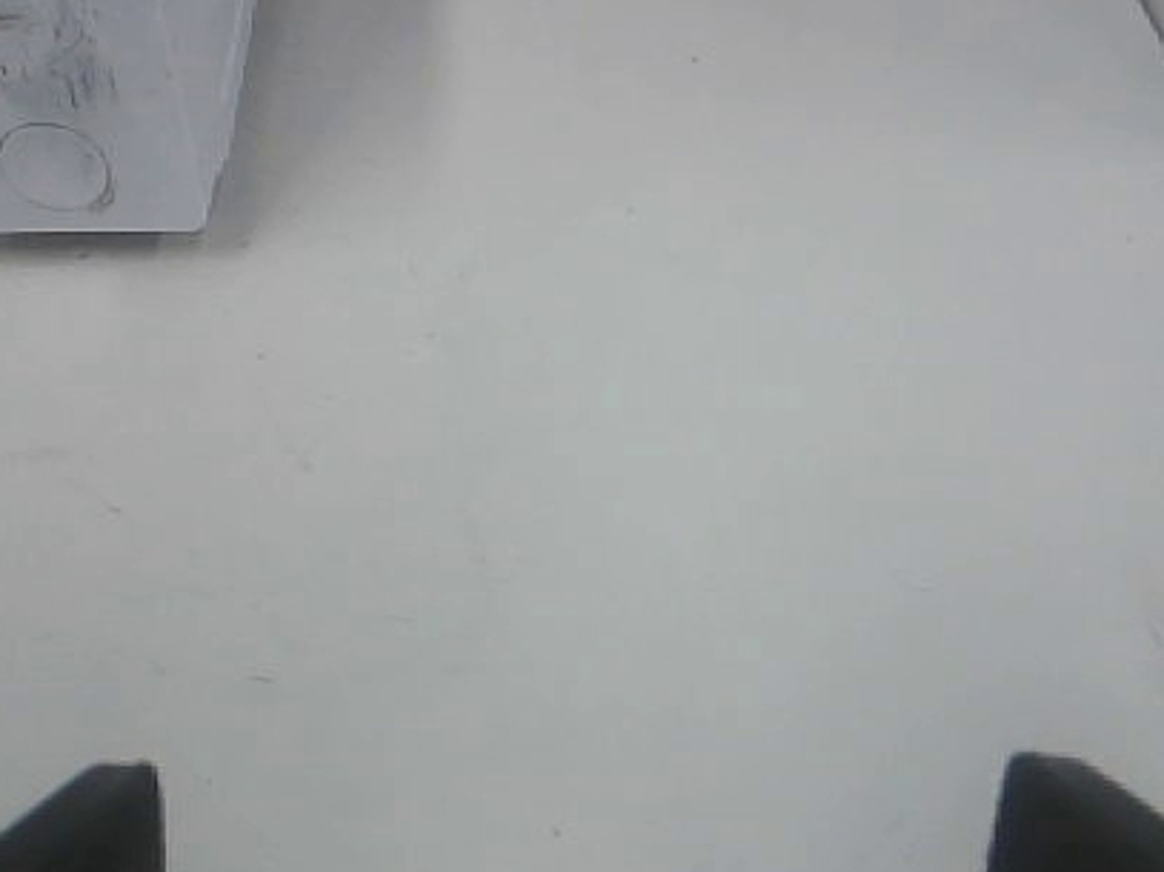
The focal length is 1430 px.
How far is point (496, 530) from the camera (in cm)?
44.6
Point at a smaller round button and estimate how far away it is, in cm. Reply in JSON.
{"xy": [52, 167], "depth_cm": 48.3}
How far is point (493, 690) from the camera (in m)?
0.408
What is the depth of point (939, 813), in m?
0.387
